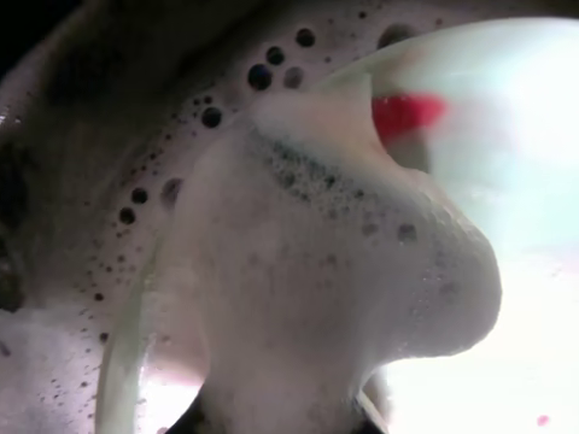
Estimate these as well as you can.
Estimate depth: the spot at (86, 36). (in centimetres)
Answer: That's 8.3 centimetres.
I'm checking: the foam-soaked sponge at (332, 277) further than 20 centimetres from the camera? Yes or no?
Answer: no
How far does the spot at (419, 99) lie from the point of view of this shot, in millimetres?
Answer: 99 millimetres, roughly.
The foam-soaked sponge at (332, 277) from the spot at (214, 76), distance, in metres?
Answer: Approximately 0.052 metres.
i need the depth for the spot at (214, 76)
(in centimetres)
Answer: Depth: 8.9 centimetres.
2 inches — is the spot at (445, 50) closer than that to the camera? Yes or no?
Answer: no
